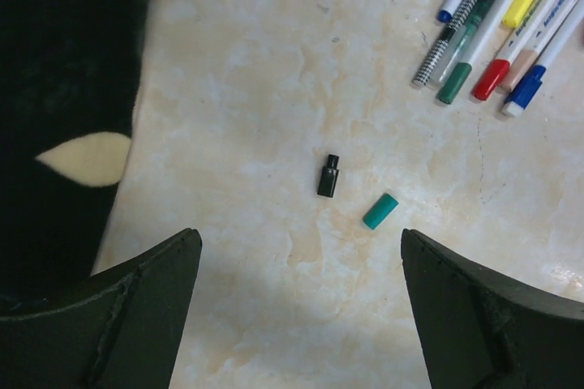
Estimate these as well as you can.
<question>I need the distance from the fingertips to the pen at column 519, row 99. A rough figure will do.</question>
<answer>Approximately 220 mm</answer>
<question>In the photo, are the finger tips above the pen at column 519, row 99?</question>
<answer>No</answer>
